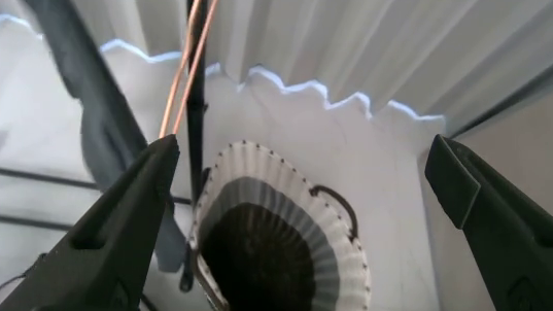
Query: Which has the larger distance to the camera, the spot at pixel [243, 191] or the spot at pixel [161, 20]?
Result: spot at pixel [161, 20]
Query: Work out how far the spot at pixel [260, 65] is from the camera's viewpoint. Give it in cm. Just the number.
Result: 136.0
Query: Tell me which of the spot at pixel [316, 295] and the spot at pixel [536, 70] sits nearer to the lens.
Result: spot at pixel [316, 295]
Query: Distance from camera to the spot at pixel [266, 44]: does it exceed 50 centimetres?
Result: Yes
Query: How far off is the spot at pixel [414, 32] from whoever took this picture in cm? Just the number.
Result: 105.5
